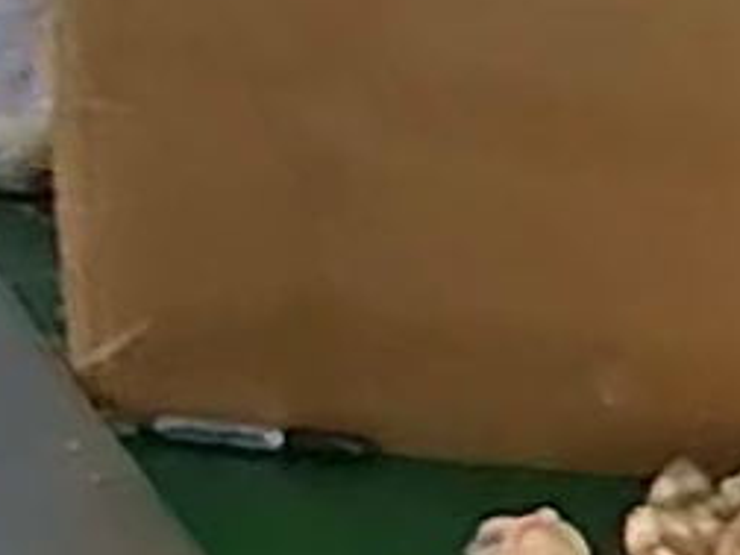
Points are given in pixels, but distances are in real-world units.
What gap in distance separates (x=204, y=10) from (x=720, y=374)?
35.4cm

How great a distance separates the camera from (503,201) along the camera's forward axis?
3.711 ft

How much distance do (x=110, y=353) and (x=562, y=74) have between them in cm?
30.8

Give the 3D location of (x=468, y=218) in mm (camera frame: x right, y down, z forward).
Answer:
(56, -33, 1135)

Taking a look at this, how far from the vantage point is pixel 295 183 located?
1138 millimetres

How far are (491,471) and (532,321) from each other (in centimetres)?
8.9

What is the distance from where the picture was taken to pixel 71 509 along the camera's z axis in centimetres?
106.6

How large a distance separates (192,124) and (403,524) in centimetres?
24.9

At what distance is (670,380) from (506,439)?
0.103 m

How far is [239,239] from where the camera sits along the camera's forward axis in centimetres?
115.1

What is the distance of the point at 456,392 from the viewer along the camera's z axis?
1.172 metres

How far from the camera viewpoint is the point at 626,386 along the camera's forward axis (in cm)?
115.5

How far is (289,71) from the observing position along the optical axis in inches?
43.51

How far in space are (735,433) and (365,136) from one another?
0.273 metres

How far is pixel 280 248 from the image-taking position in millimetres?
1153

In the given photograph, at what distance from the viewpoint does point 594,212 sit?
44.38 inches

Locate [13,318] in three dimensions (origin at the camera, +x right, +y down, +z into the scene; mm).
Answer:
(-217, 26, 1257)

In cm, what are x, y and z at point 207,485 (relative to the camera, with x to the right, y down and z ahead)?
(-9.3, 11.9, 116.1)
